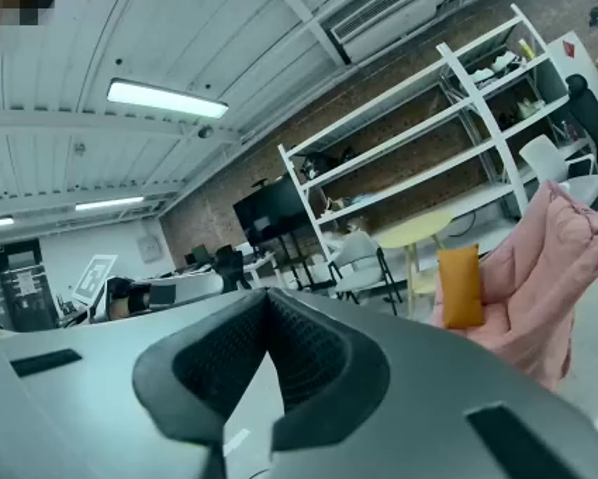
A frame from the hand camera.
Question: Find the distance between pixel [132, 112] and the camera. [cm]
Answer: 158.0

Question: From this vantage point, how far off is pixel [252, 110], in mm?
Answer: 2699

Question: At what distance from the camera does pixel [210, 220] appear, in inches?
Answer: 162.4

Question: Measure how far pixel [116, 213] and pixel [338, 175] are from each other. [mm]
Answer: 5029

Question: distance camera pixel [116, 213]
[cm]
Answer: 397.4

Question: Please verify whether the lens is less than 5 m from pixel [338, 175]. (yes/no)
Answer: Yes.

